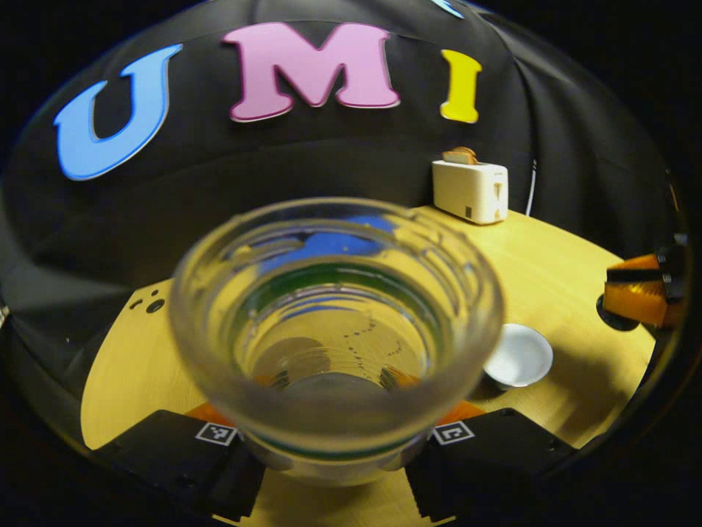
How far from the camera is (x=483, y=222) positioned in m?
0.554

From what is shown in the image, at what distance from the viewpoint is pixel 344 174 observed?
0.523m

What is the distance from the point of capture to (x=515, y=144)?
0.688m

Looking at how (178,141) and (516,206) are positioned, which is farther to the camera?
(516,206)

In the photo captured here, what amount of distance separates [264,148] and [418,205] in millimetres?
480

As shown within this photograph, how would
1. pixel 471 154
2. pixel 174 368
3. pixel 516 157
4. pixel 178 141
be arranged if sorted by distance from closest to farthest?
pixel 174 368 < pixel 178 141 < pixel 471 154 < pixel 516 157

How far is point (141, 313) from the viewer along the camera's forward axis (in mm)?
365

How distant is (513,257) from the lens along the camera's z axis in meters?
0.414

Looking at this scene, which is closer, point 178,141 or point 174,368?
point 174,368

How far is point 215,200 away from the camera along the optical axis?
0.426 metres

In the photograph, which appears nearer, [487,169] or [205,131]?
[205,131]

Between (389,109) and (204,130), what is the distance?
0.412m

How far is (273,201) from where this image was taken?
49.0 centimetres

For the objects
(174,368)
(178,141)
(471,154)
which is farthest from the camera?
(471,154)

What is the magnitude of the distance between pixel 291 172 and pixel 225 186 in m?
0.145

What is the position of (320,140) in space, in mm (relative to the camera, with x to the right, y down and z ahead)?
(-63, -300, 445)

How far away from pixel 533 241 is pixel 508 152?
0.523 meters

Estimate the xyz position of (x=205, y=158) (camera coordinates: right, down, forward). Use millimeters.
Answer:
(-280, -237, 357)

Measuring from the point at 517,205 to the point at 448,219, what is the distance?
1.734 ft

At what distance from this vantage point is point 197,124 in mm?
302

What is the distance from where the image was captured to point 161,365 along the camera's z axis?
242 millimetres

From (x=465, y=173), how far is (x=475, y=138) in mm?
256

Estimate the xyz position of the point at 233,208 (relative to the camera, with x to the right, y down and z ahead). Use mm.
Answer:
(-251, -137, 458)
